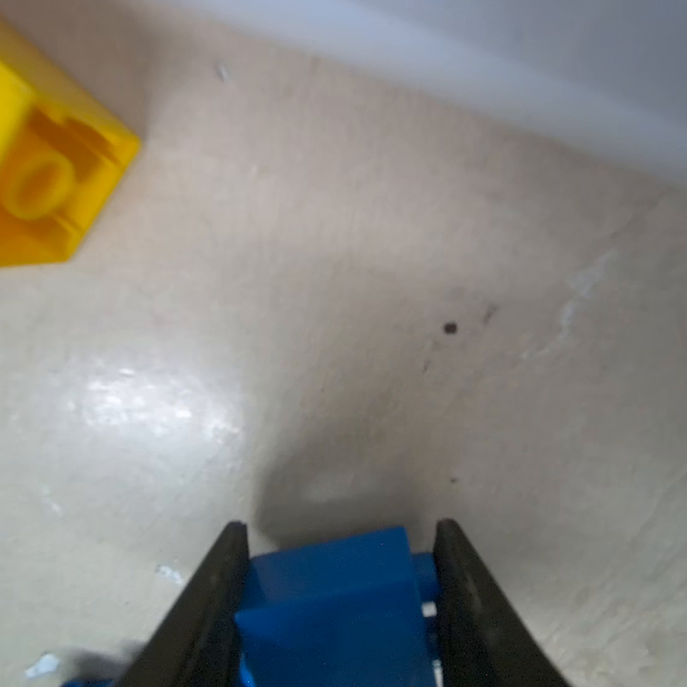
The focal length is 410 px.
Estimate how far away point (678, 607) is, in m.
0.11
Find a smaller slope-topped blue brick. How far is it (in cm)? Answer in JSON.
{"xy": [332, 628], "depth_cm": 8.1}
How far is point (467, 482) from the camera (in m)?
0.10
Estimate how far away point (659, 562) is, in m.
0.11
